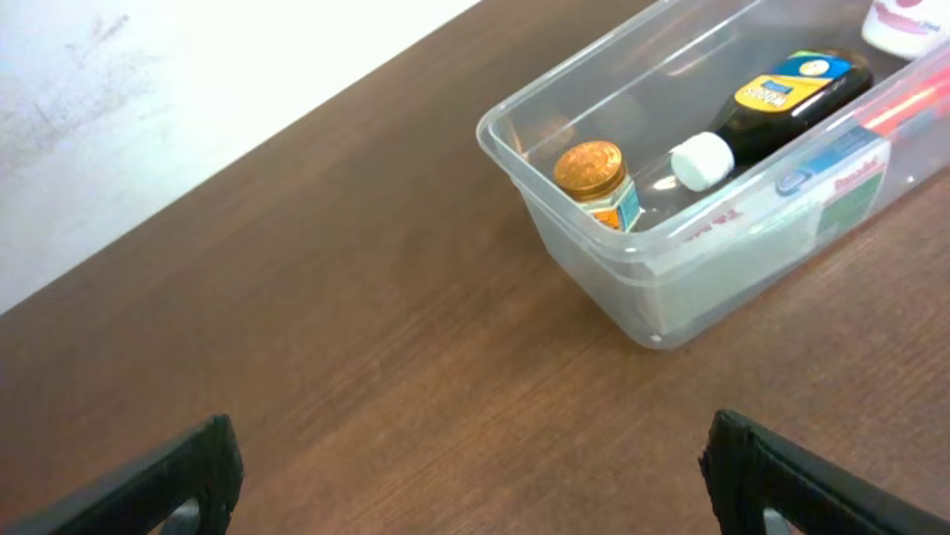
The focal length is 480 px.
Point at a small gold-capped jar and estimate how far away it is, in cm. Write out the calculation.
Pixel: (591, 177)
Endpoints: (571, 149), (637, 215)
Size in pixels = √((637 − 571)² + (215 − 149)²) = 93 px
Real size ≈ 5.6 cm
Depth = focal length × real size / size in pixels = 480 × 5.6 / 93 = 28.9 cm
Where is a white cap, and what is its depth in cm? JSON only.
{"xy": [704, 162], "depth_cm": 27.5}
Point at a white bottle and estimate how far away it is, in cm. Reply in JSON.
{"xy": [925, 31], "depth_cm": 27.5}
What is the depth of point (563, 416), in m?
0.242
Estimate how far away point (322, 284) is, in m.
0.375
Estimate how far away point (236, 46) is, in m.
0.519
